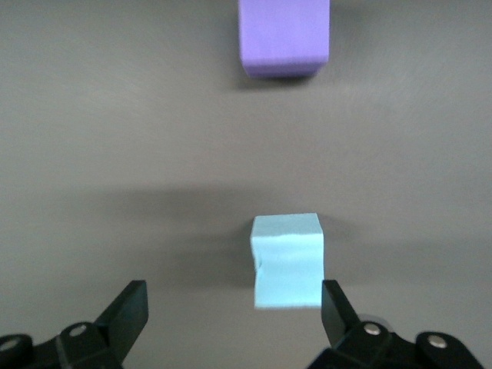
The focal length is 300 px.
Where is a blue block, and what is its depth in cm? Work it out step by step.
Location: (287, 249)
Endpoints: (254, 261), (322, 259)
Span in the image = sqrt((322 - 254)^2 + (261 - 259)^2) = 68 px
Physical span: about 5.4 cm
Depth = focal length * physical span / span in the image = 300 * 5.4 / 68 = 23.8 cm
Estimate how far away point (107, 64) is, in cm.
28.0
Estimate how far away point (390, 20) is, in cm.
25.5
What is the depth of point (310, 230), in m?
0.24
